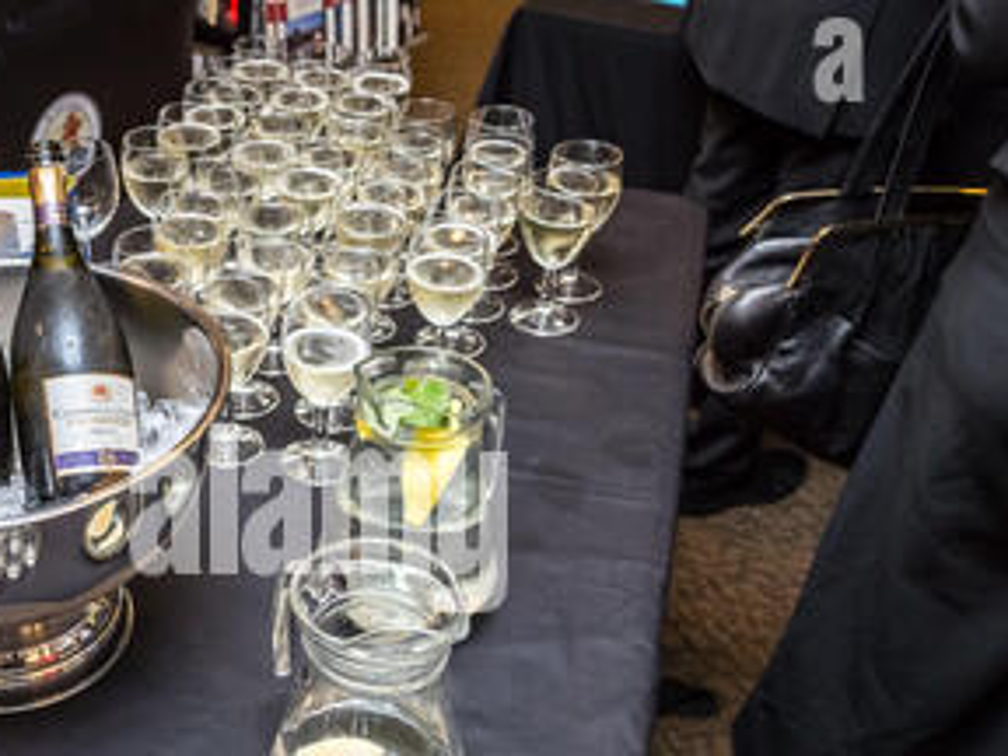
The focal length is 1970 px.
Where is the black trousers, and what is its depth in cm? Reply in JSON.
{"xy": [729, 204], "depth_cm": 253.2}
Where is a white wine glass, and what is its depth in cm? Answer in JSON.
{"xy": [323, 372], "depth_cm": 156.7}
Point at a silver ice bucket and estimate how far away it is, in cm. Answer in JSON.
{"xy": [1, 565], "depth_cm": 128.1}
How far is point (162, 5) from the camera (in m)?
3.022
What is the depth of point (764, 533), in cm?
268.9
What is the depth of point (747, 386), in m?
1.915
